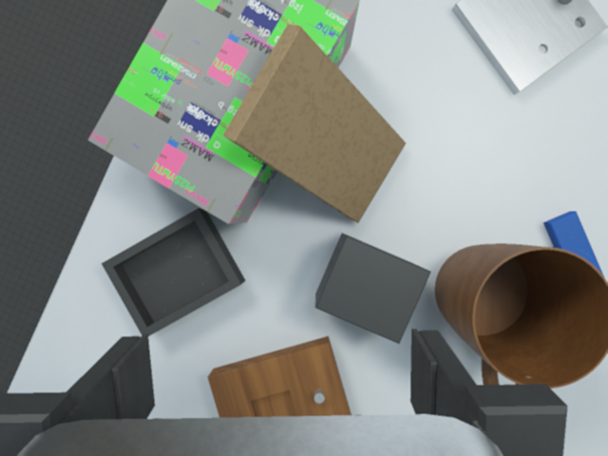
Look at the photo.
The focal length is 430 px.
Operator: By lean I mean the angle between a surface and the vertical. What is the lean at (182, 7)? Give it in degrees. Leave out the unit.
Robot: 90
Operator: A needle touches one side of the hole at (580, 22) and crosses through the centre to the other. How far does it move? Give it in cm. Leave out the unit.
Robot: 0.7
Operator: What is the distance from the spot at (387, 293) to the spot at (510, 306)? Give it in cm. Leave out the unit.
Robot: 10.3
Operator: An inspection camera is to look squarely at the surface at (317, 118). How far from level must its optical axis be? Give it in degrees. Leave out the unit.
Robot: 42
